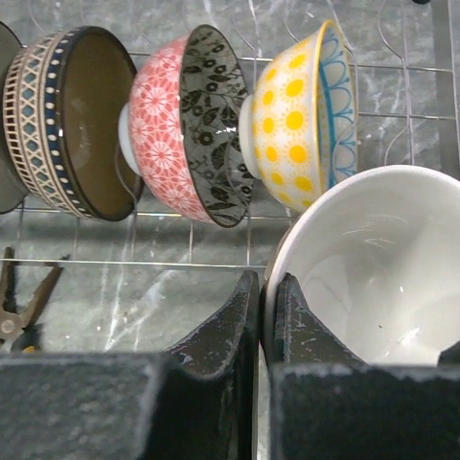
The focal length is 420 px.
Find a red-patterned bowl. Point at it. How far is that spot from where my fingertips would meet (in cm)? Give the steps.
Where the fingertips would meet: at (275, 281), depth: about 14.9 cm
Red-patterned bowl: at (165, 95), depth: about 20.0 cm
Ahead = object depth - fingertip depth = 20.0 - 14.9 = 5.1 cm
Right of the fingertips: about -5.5 cm
Down from the fingertips: about -8.4 cm
Straight-line distance = sqrt(ahead^2 + right^2 + down^2) = sqrt(5.1^2 + (-5.5)^2 + (-8.4)^2) = 11.3 cm
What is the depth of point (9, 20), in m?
0.36
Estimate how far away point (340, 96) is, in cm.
29.0
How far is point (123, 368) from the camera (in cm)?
3.4
